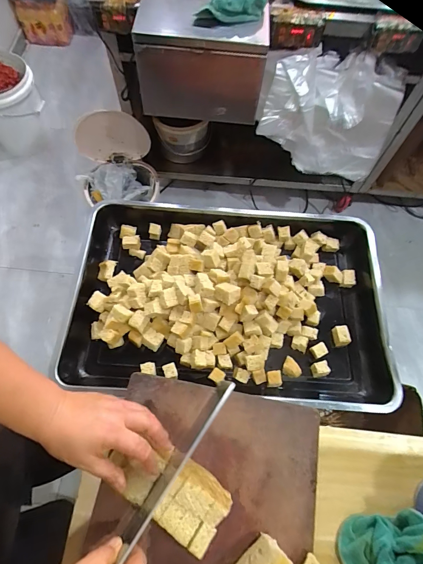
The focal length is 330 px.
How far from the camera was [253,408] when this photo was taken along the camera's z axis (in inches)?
19.77

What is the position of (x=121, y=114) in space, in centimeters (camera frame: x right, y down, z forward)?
(-27.5, -51.2, 100.1)

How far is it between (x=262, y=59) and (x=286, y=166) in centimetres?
59.1

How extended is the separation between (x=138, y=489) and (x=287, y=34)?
103.2cm

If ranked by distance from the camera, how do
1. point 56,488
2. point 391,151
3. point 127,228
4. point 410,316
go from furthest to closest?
point 410,316 > point 391,151 > point 56,488 > point 127,228

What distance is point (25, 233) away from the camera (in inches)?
58.92

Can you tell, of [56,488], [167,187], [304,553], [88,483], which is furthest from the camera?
[167,187]

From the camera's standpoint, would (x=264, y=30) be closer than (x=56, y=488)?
Yes

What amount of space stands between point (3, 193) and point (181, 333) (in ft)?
4.65

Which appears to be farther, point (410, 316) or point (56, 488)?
point (410, 316)

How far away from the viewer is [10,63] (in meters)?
1.43

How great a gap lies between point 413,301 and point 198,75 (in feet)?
3.92

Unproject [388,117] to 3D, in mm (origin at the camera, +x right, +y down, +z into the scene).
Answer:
(518, -480, 959)

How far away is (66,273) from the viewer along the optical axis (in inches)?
55.27

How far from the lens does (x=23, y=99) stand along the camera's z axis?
1.44 meters

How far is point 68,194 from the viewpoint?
1580 mm

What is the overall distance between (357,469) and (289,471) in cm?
11.9

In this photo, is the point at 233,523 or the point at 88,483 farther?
the point at 88,483

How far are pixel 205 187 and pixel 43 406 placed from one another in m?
1.32

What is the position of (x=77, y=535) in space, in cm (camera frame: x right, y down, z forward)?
(-18.7, 35.2, 45.6)

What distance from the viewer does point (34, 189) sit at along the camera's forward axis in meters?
1.55

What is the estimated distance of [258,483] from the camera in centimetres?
46.3

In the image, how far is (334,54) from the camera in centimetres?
90.2
